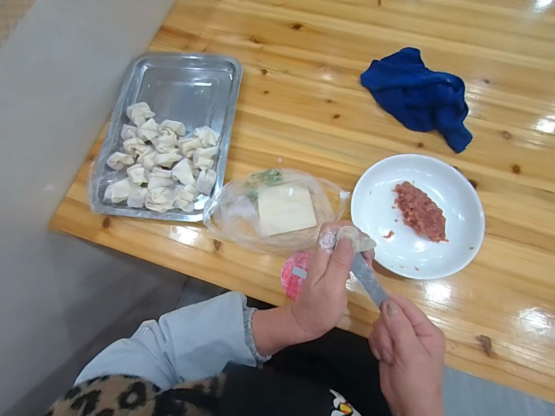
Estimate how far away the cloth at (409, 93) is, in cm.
44.4
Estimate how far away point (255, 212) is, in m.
0.380
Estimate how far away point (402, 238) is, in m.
0.373
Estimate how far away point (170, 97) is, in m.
0.442
